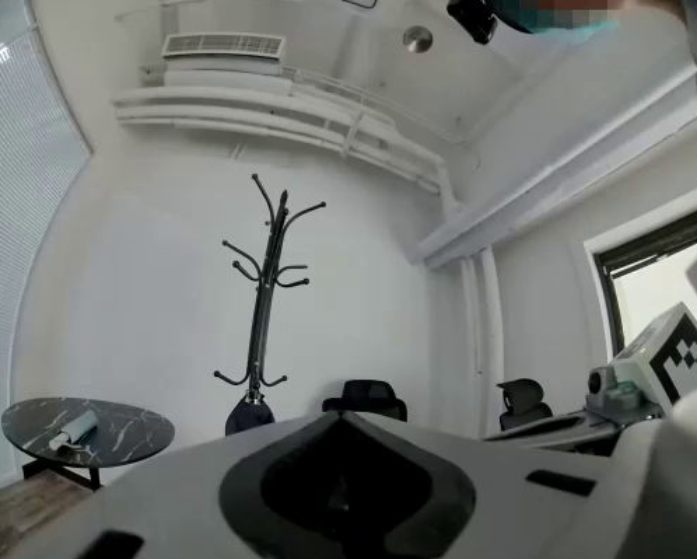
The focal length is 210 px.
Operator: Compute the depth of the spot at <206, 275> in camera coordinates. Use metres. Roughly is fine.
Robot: About 1.18 metres
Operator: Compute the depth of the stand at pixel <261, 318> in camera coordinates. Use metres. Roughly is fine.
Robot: About 0.61 metres
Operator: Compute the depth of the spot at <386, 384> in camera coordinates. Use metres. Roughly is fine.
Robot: About 1.18 metres
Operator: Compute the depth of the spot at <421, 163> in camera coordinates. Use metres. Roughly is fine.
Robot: About 1.83 metres
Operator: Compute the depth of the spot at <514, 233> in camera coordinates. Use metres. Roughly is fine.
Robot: About 1.40 metres
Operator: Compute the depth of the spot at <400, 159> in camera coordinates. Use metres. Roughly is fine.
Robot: About 1.74 metres
